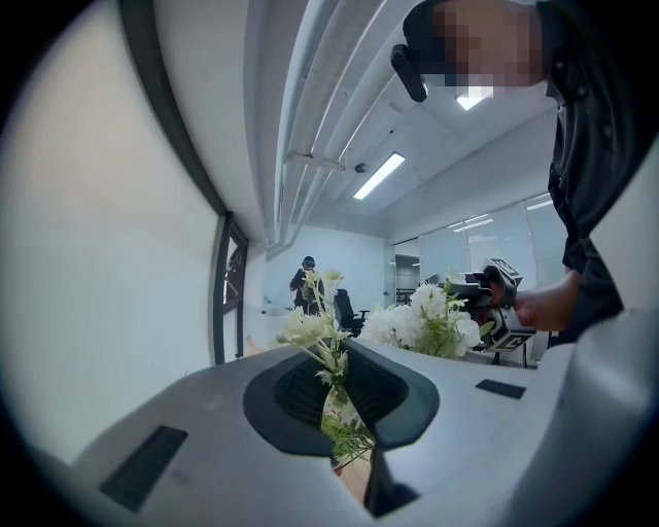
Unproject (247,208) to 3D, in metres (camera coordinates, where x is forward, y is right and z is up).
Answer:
(1.169, -0.695, 0.458)

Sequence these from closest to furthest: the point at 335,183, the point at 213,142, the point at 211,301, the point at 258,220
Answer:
the point at 213,142 → the point at 211,301 → the point at 258,220 → the point at 335,183

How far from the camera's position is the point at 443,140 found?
169.6cm

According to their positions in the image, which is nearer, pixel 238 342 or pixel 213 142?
pixel 213 142

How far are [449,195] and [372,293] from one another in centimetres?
262.5

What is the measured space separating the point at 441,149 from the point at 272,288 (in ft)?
12.730

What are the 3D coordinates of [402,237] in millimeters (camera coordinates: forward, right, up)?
(3614, 1744, 642)

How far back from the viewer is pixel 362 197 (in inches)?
103.83

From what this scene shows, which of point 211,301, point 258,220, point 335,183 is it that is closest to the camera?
point 211,301

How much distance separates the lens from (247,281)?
1981 mm

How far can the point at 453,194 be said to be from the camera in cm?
227.7

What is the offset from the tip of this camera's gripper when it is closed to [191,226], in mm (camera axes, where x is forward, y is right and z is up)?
(649, -873, 278)

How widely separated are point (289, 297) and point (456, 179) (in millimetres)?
3857

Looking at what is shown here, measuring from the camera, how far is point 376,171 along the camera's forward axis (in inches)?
77.97

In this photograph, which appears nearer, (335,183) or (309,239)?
(335,183)

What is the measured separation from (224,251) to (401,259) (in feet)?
12.701

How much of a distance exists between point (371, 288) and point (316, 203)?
2371mm

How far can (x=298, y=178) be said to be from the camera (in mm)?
1126

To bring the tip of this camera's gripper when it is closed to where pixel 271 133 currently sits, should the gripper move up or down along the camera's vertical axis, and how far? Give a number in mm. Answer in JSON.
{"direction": "up", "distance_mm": 812}

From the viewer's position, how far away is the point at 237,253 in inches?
76.35

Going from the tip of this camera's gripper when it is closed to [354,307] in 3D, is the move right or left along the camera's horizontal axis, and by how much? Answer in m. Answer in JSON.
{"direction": "right", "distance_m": 0.512}

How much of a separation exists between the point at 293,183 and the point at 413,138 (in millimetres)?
2039

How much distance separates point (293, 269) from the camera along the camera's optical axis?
310.1 cm

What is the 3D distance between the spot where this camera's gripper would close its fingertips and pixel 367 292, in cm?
354.3

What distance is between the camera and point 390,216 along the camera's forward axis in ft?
12.889

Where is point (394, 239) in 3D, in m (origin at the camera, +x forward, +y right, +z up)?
(3.859, 1.656, 0.624)

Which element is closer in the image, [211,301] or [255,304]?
[211,301]
